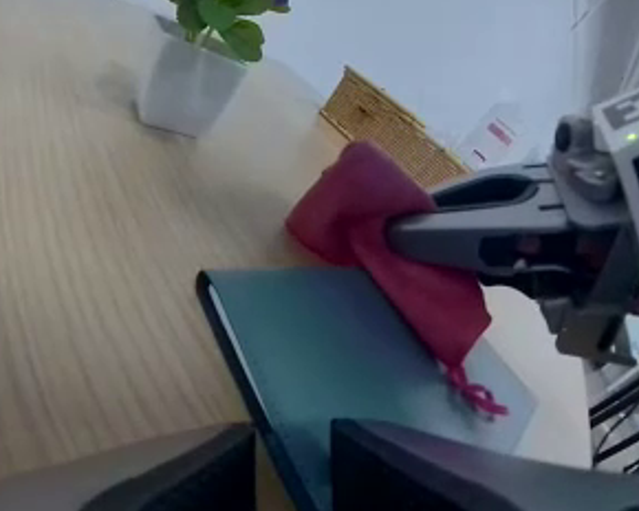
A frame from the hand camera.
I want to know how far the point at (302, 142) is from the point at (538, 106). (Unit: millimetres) Between the point at (302, 142) and the point at (538, 106), the distance is 2652 mm.
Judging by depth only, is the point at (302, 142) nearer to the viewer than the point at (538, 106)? yes
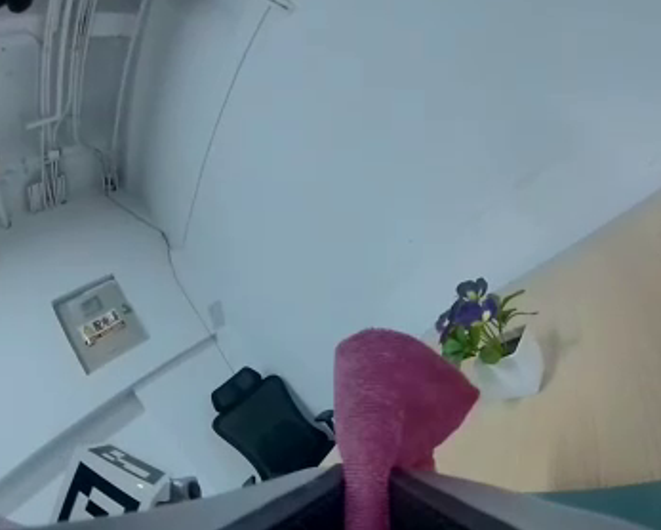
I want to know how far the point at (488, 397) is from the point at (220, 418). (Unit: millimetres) Between the point at (488, 397) and the point at (220, 418), the distance is 1748 mm.
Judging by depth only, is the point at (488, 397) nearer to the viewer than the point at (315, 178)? yes
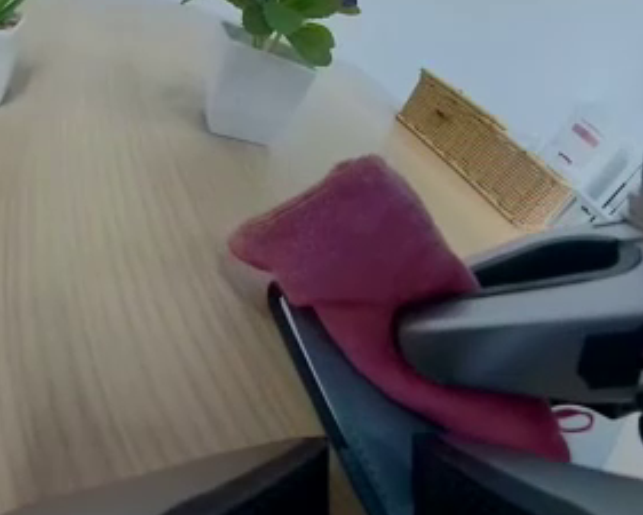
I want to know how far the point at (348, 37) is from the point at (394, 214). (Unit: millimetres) Between the point at (348, 37) and the point at (394, 214), the distance is 966 mm.
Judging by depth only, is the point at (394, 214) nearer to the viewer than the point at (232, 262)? yes
